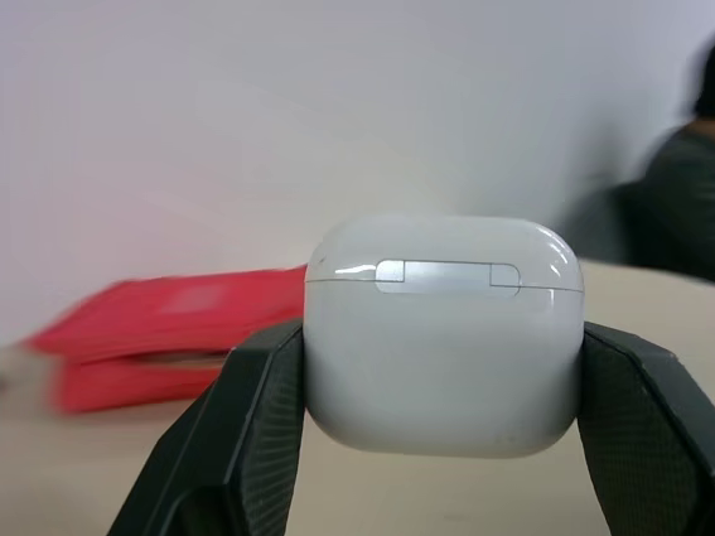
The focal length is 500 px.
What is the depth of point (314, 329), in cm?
9.1
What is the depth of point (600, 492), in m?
0.082
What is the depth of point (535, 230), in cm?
9.3
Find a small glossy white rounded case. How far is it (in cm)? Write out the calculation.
Position in the image: (444, 324)
Edges: (304, 337), (581, 337)
Apparent size = 581 − 304 = 277 px
Actual size ≈ 5.1 cm
Distance = focal length × actual size ÷ apparent size = 500 × 5.1 ÷ 277 = 9.2 cm
